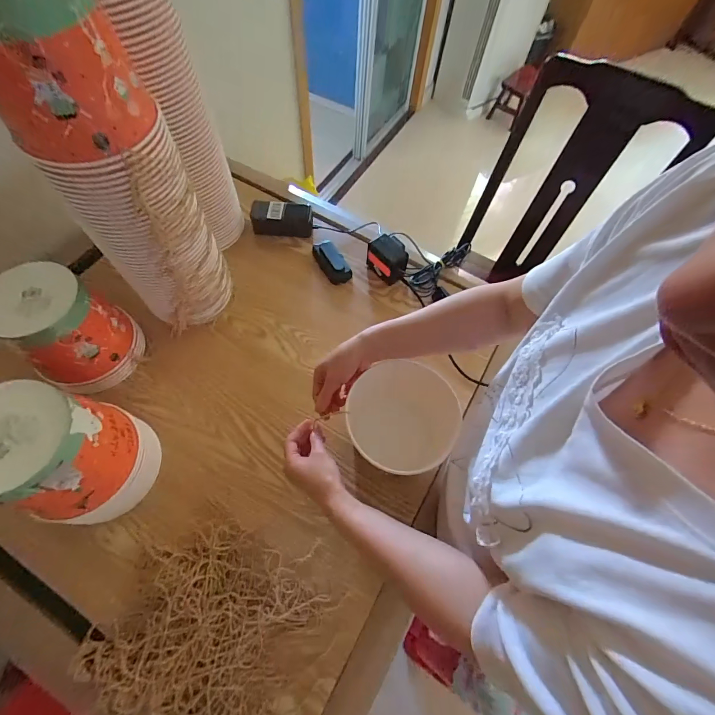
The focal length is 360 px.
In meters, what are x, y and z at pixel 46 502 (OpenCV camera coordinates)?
(-0.365, 0.170, 0.418)

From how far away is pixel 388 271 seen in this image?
0.716m

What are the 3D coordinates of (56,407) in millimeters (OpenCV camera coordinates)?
(-345, 58, 408)

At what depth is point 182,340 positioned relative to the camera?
2.155 feet

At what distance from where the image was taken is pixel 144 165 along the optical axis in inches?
16.43

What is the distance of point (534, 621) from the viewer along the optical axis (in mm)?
237

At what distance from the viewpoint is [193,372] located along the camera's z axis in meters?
0.632

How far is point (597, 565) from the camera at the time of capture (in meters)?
0.203

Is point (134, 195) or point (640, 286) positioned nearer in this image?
point (640, 286)

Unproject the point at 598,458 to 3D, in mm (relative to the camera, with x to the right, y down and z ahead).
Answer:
(161, 67, 238)

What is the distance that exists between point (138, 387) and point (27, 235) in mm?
370

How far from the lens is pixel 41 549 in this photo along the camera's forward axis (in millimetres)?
509

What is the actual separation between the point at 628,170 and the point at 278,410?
107.1 cm

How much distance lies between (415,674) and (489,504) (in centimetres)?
111.2

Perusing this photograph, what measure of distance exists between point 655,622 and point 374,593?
0.416 meters

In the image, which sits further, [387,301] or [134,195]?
[387,301]

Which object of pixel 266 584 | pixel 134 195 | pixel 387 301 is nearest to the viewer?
pixel 134 195

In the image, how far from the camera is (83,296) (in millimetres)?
531

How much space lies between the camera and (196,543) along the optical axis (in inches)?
20.22

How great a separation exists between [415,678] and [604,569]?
3.885 feet

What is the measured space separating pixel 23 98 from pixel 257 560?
1.942 feet

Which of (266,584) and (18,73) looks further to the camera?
(266,584)

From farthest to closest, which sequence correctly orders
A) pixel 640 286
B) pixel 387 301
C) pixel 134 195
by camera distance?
1. pixel 387 301
2. pixel 134 195
3. pixel 640 286
